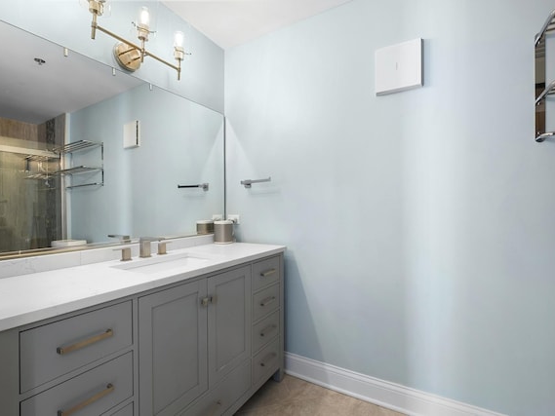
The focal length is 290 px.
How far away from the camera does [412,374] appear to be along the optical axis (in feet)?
5.18

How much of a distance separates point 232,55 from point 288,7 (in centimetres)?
60

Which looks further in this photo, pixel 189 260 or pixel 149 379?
pixel 189 260

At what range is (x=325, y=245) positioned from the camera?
6.04 feet

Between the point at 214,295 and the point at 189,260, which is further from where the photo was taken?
the point at 189,260

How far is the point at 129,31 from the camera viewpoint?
159cm

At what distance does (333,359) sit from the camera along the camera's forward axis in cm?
182

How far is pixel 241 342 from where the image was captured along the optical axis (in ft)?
4.98

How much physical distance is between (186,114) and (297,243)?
3.82ft

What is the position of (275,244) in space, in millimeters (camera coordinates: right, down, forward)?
(-15, 254, 2035)

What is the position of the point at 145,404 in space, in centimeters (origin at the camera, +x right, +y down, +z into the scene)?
(-48, 71, 104)

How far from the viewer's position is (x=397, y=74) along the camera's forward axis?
5.14 ft

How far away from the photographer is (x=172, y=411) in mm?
1133

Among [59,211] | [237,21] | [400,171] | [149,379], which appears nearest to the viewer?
[149,379]

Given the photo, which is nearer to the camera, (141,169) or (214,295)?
(214,295)

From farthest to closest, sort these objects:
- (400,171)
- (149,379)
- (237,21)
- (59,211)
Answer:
1. (237,21)
2. (400,171)
3. (59,211)
4. (149,379)

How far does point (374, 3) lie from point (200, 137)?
137cm

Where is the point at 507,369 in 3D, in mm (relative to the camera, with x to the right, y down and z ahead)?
(1079, 760, 1369)

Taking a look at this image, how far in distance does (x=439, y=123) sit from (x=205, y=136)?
1.51 metres

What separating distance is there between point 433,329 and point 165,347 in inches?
51.8

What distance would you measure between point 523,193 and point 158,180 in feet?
6.32

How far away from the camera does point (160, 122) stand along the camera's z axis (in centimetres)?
180

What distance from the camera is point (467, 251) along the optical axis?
1.44 meters
